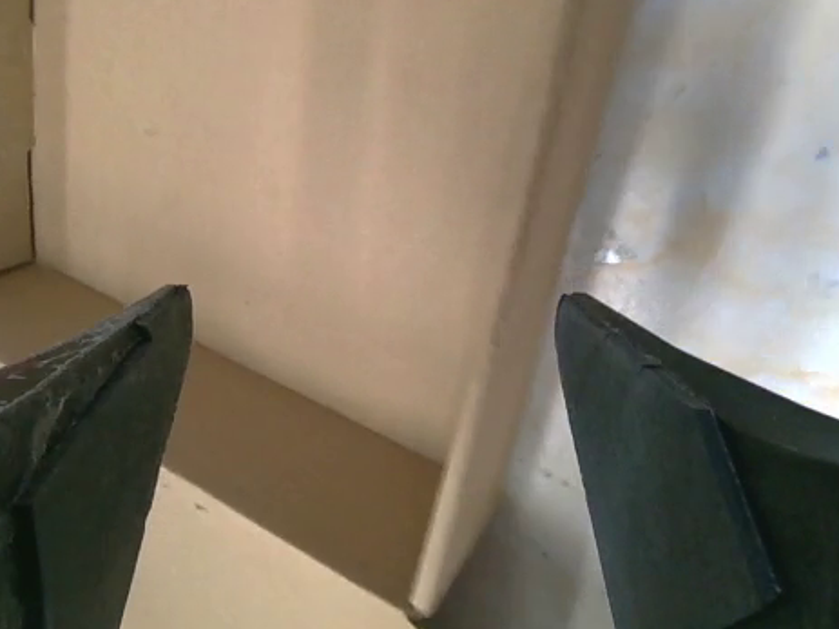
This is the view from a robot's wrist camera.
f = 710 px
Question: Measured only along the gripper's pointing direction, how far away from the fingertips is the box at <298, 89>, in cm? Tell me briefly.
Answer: 11.8 centimetres or so.

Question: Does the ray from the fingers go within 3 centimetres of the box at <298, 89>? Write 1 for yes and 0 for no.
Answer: 0

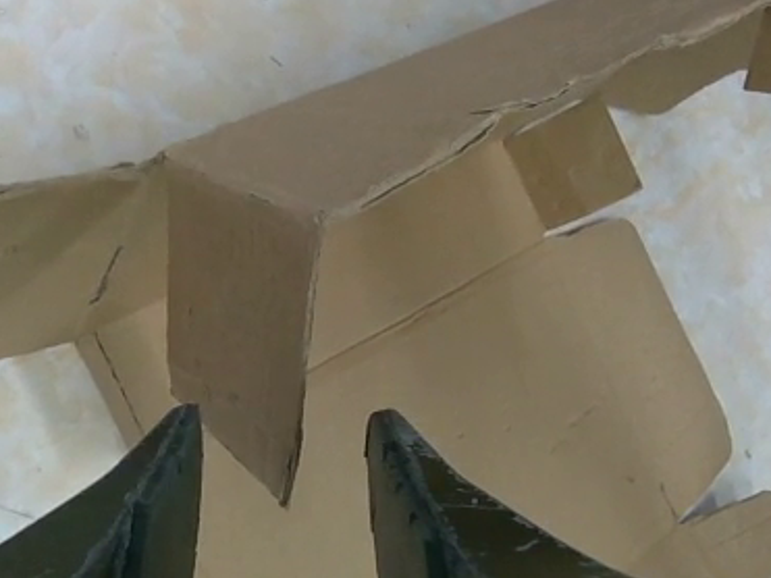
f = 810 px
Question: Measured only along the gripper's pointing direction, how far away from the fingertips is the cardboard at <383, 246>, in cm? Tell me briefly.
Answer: 21.2 centimetres or so.

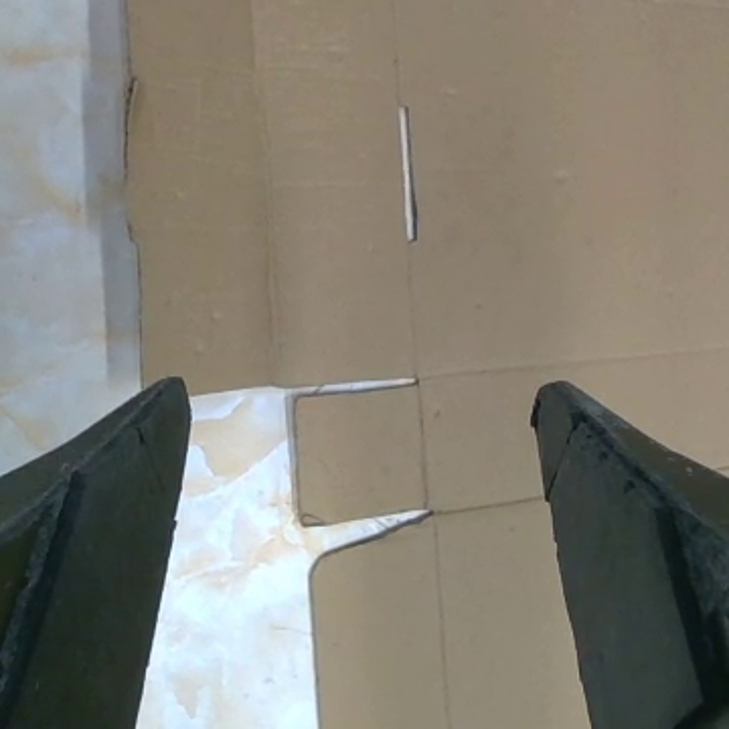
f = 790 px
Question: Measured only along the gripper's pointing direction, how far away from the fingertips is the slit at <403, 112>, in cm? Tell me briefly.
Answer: 20.9 centimetres or so.

